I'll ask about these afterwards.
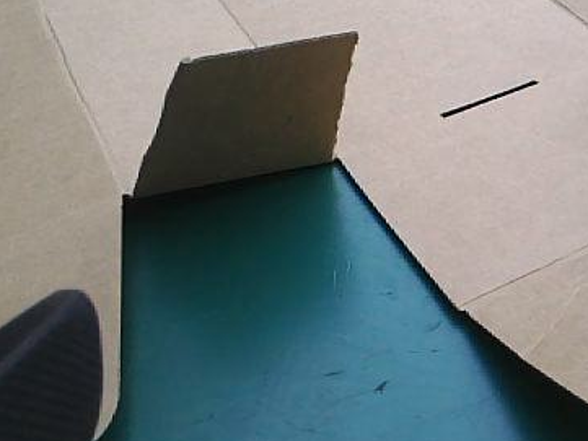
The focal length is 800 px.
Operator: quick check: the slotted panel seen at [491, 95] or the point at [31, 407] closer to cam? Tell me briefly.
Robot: The nearer one is the point at [31, 407].
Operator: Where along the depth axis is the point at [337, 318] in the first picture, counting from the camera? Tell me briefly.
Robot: It's 32.2 cm away.
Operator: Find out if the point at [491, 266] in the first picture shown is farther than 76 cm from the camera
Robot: No.
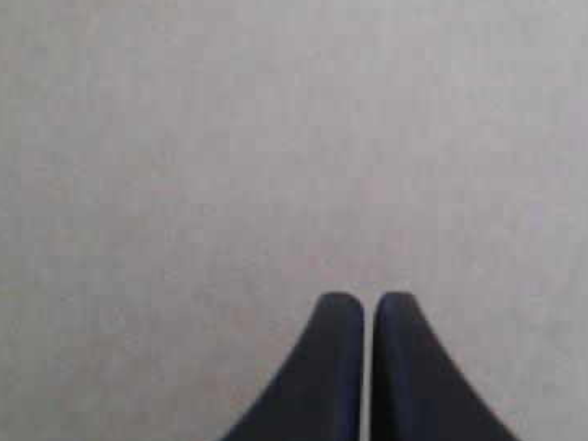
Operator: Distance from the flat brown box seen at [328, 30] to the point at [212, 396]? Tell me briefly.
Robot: approx 10.3 cm
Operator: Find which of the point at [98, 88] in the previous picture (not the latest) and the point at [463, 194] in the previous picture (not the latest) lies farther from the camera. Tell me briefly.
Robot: I think the point at [98, 88] in the previous picture (not the latest).
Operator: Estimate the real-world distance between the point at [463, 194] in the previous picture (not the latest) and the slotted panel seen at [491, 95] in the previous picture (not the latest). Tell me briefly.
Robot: About 7.5 cm.
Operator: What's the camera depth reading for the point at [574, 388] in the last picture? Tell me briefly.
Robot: Estimated at 21.3 cm.
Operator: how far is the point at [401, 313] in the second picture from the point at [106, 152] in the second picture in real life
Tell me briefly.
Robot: Approximately 13.3 cm.
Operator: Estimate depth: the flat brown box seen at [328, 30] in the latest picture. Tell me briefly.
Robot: The depth is 22.2 cm.
